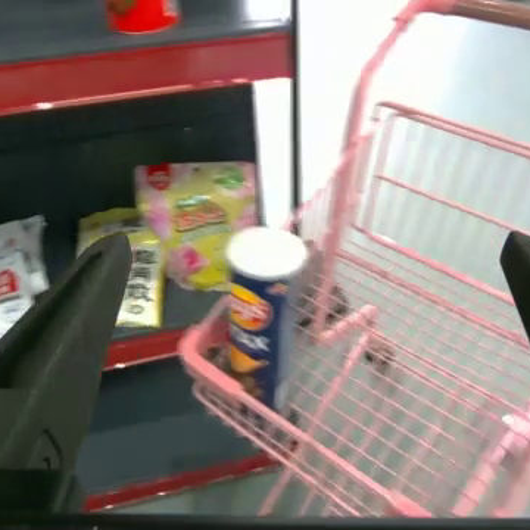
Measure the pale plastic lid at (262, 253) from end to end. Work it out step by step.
Actual span ~ 6.6 cm
Edge pixels: (225, 253), (306, 253)
Span in the image = 306 - 225 = 81 px
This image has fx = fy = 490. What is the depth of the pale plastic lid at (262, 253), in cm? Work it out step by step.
Distance from the camera = focal length * actual span / span in the image = 490 * 6.6 / 81 = 39.9 cm
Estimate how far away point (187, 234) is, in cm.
72.3
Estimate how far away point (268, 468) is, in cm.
104.1
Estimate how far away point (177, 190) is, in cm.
69.8
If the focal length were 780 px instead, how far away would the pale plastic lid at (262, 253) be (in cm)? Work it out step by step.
Distance from the camera = focal length * actual span / span in the image = 780 * 6.6 / 81 = 63.6 cm
